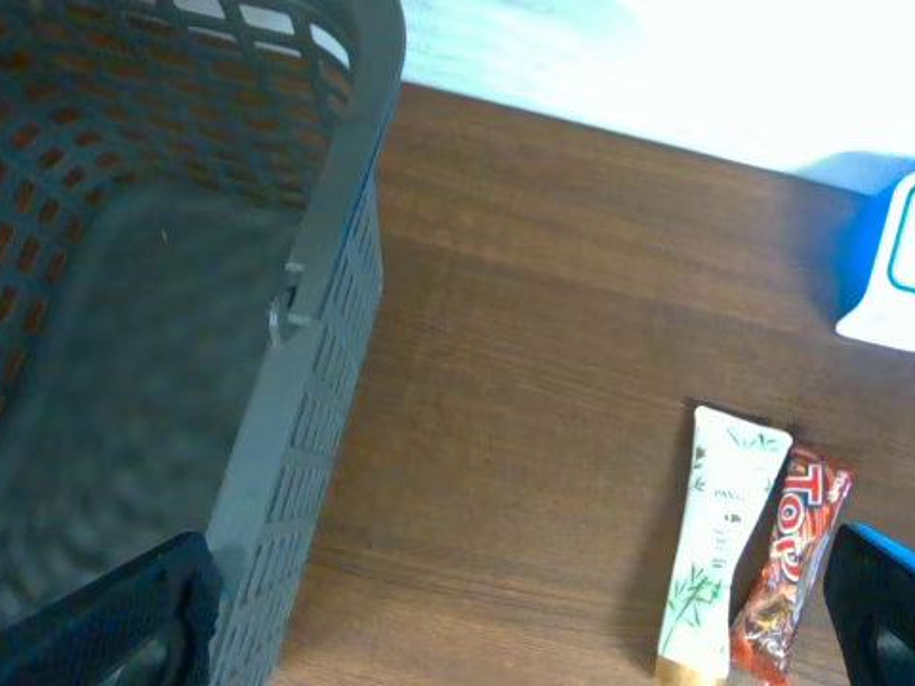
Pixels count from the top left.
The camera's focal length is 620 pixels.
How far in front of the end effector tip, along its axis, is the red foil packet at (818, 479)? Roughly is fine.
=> 31cm.
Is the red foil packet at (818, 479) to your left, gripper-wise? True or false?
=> False.
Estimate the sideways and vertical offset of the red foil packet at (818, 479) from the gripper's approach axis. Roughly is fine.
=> Right: 22cm, down: 23cm.
